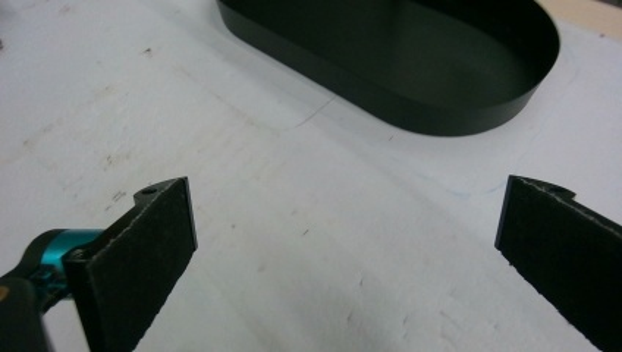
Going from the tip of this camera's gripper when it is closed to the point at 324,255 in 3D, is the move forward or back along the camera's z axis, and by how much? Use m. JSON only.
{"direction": "forward", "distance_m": 0.070}

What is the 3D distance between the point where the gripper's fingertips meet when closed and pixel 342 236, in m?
0.081

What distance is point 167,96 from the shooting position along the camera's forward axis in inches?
9.84

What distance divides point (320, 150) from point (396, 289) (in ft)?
0.328

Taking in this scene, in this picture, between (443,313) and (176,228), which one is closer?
(176,228)

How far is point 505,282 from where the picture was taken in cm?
17.0

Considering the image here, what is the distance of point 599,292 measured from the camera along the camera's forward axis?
0.064m

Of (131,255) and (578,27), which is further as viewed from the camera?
(578,27)

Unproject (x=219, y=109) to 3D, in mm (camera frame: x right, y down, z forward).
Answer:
(-69, -50, 241)

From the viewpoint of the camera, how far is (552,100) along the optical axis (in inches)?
9.00

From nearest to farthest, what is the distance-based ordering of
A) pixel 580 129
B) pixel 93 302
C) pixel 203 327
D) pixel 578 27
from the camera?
pixel 93 302, pixel 203 327, pixel 580 129, pixel 578 27

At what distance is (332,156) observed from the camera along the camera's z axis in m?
0.216

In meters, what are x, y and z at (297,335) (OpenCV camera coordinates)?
(-0.007, 0.082, 0.163)

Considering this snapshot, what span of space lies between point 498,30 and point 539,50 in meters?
0.041

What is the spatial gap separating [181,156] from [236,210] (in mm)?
60

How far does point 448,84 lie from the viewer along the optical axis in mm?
240

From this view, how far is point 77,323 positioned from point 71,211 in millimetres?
72

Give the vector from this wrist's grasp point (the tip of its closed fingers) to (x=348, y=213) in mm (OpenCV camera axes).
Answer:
(14, 17, 82)

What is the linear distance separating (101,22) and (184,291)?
0.285m

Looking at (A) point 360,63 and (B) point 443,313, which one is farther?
(A) point 360,63

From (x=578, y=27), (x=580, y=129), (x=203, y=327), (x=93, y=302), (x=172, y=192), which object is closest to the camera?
(x=93, y=302)

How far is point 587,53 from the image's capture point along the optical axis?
250mm

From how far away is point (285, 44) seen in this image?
0.240 metres

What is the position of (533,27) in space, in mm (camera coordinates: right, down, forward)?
(171, -114, 242)

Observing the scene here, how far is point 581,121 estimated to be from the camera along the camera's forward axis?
0.219m

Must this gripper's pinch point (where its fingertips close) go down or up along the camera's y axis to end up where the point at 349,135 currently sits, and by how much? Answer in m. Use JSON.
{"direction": "up", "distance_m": 0.034}
